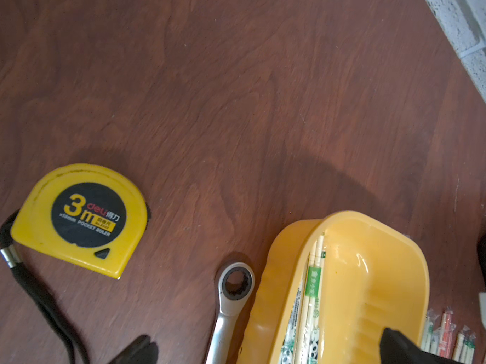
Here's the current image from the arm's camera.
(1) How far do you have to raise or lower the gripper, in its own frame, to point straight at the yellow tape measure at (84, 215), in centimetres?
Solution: The up/down offset of the yellow tape measure at (84, 215) from the tool axis, in gripper coordinates, is 2.2 cm up.
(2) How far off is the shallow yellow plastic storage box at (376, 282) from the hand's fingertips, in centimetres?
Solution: 20.4 cm.
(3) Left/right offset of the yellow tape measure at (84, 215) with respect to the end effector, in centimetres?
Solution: Roughly 10.5 cm left for the yellow tape measure at (84, 215).
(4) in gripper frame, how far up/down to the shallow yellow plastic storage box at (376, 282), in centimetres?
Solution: The gripper's vertical error to the shallow yellow plastic storage box at (376, 282), expressed in its own frame, is 10.4 cm down.
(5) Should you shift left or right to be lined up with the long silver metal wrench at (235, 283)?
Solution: It's left for the long silver metal wrench at (235, 283).
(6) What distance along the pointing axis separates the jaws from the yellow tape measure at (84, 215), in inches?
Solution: Around 2.1 in forward.
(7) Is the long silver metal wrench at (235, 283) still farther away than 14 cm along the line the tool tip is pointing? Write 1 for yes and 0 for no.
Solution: 0
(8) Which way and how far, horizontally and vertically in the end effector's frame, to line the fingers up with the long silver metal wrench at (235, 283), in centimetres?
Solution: Aligning the claw with the long silver metal wrench at (235, 283) in the gripper's frame takes 3.2 cm left and 6.1 cm down.
